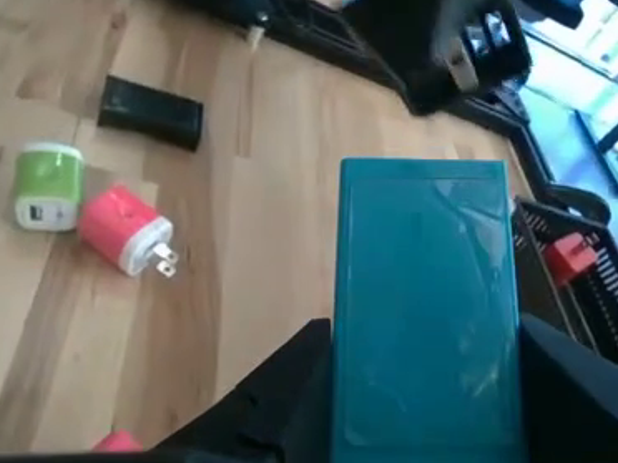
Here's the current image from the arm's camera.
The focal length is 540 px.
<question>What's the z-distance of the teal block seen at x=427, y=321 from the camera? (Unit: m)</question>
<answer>Approximately 0.091 m.</answer>
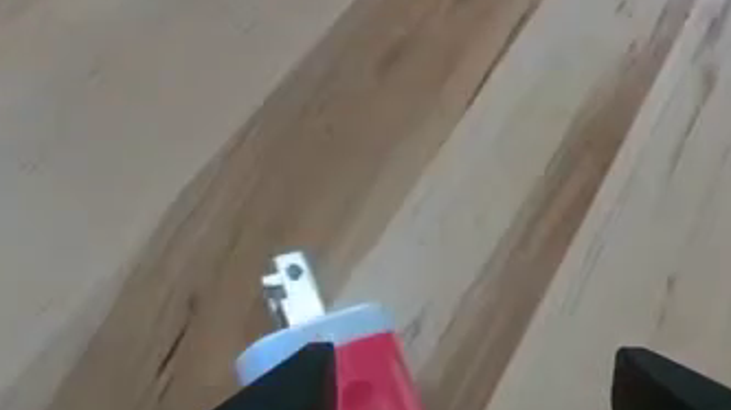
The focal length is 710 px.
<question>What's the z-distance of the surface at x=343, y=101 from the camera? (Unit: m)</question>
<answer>Approximately 0.197 m.</answer>
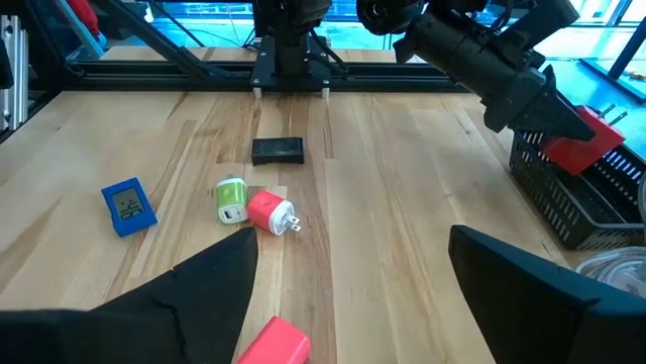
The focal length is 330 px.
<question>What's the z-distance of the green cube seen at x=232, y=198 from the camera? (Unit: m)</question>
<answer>Approximately 0.309 m.</answer>
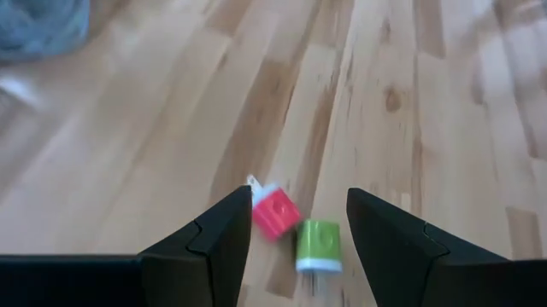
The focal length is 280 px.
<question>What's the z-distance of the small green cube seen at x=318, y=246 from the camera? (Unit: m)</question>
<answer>Approximately 0.199 m.</answer>
